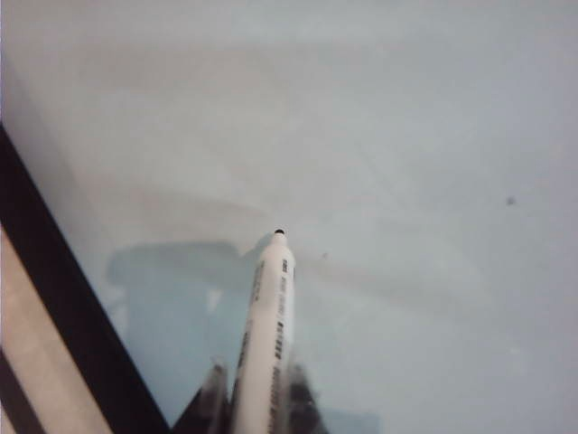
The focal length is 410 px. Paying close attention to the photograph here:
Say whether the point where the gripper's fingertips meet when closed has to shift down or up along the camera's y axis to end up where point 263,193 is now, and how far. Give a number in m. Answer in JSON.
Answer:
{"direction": "up", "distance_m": 0.049}

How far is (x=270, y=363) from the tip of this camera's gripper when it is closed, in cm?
1.2

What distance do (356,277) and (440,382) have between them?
5.4cm

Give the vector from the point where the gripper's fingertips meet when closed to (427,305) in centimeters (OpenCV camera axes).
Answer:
(6.5, 0.0, 7.6)

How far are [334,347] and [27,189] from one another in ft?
0.995

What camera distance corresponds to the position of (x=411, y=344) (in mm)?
176

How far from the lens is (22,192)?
0.351m

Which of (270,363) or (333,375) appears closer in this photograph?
(270,363)

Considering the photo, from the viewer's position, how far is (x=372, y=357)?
0.187 meters

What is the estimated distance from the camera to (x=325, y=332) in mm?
200

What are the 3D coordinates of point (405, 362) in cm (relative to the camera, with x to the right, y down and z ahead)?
(4.8, 6.3, 17.9)

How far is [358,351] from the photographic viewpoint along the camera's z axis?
191mm

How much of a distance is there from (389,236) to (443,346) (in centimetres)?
5.0

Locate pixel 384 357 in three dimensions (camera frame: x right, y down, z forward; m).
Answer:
(0.040, 0.063, 0.184)

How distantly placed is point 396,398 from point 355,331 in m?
0.034

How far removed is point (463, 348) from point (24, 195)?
35.7 cm

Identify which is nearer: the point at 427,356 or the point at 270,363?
the point at 270,363

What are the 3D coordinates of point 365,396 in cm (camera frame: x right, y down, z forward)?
(3.3, 8.5, 19.5)

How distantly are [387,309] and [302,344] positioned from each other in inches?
2.11

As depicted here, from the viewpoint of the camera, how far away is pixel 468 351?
16.5cm

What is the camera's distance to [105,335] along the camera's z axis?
0.309 meters

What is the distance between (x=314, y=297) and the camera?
0.653 ft

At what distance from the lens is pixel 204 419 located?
0.264 feet
